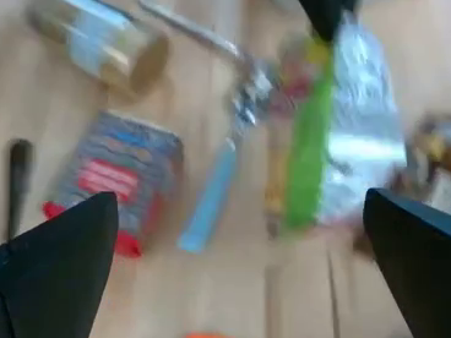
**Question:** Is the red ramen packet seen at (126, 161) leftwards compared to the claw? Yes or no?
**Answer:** yes

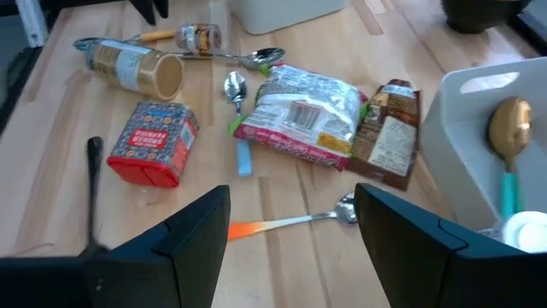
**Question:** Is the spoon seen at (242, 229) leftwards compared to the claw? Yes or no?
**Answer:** yes

